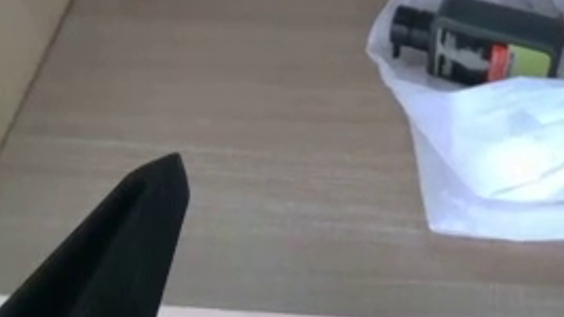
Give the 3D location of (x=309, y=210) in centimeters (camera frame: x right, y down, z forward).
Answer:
(2.0, 3.6, 48.4)

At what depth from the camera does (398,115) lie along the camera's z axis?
527 millimetres

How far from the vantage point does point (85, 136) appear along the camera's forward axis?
550 mm

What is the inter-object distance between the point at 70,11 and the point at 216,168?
0.725 ft

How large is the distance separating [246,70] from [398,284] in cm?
22.2

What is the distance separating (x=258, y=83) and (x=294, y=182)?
10.1cm

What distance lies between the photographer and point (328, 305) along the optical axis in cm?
43.7

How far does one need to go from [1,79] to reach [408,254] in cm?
32.5

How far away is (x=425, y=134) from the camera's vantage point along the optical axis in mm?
441

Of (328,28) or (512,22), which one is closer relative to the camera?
(512,22)

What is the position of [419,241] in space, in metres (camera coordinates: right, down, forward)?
(0.091, 0.056, 0.457)

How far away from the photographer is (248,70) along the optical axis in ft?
1.878

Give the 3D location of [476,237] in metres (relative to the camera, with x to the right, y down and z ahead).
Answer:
(0.129, 0.053, 0.453)

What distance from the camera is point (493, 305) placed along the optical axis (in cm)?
42.2

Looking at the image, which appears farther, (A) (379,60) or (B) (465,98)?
(A) (379,60)

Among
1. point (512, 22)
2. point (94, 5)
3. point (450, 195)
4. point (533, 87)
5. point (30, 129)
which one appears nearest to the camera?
point (533, 87)

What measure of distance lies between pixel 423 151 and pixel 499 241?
7.9 centimetres

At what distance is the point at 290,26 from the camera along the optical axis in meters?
0.599

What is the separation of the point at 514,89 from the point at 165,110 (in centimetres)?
27.7

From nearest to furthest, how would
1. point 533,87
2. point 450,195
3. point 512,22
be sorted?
1. point 533,87
2. point 450,195
3. point 512,22

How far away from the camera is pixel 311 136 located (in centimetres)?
52.4

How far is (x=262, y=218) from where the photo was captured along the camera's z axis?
0.485m

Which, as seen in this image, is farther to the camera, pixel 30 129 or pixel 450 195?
pixel 30 129
